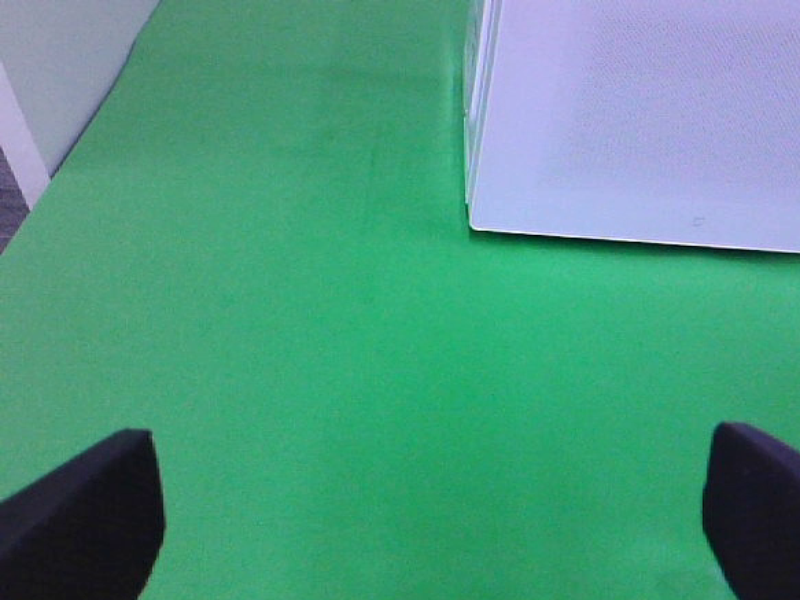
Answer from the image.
Check the distance from my fingertips to the green cloth at (431,429). Tell me briefly.
Answer: 30.9 centimeters in a straight line.
